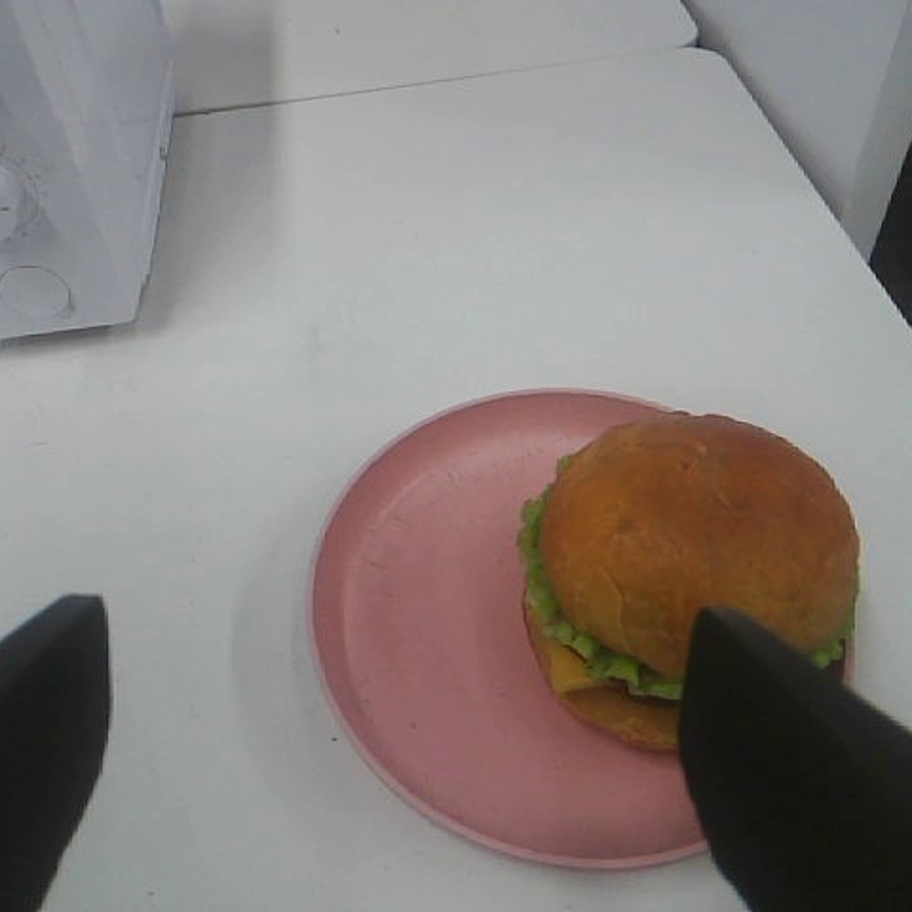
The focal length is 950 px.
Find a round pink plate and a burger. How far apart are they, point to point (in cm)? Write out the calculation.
Round pink plate: pixel (430, 627), depth ≈ 38.7 cm
Burger: pixel (686, 559), depth ≈ 29.9 cm
Offset across the image ≈ 8.8 cm
Depth offset = 38.7 - 29.9 = 8.8 cm
Total distance = √(offset across the image² + depth offset²) = √(8.8² + 8.8²) = 12.4 cm
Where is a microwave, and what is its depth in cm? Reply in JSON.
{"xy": [4, 162], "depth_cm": 44.9}
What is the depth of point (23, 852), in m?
0.093
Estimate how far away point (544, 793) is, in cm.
33.8
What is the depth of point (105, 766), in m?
0.370
